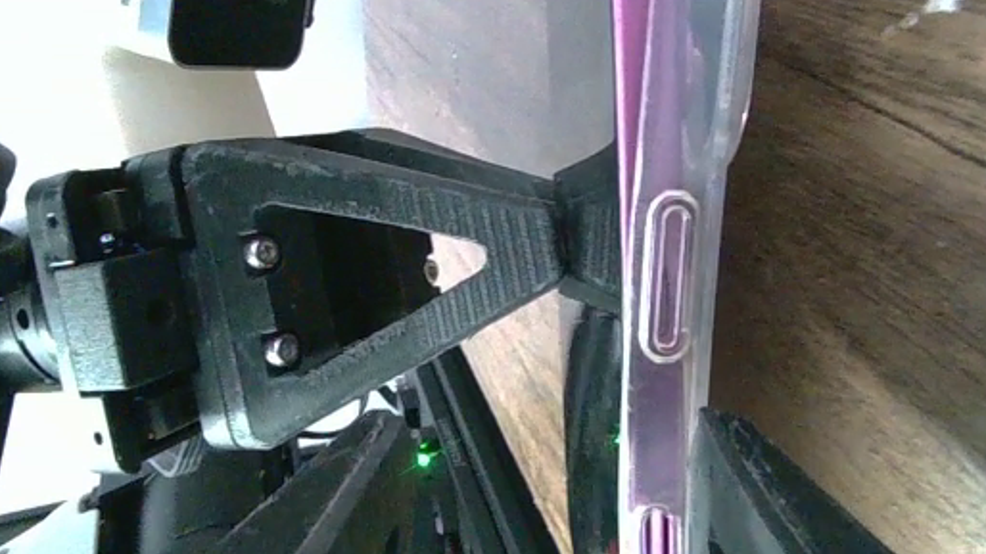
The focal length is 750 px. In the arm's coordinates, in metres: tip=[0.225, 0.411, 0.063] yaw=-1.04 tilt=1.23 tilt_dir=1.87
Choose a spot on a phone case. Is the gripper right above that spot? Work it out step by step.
Phone case: pixel (699, 60)
Going straight down, the gripper lands at: (637, 438)
Error right in the image ≈ 0.001 m
Error up in the image ≈ 0.048 m
Image right, in the arm's axes = (cos(yaw), sin(yaw)) = (cos(-1.04), sin(-1.04)) = (0.506, -0.862)
Image up, in the arm's axes = (-sin(yaw), cos(yaw)) = (0.862, 0.506)
Move = error right × image right + error up × image up = 0.001 × (0.506, -0.862) + 0.048 × (0.862, 0.506) = (0.042, 0.023) m
Target = tip + move = (0.225, 0.411) + (0.042, 0.023) = (0.267, 0.434) m
Distance to move = √(0.042² + 0.023²) = 0.048 m
Lined up (within 0.02 m)? 0.048 ≥ 0.02, so no
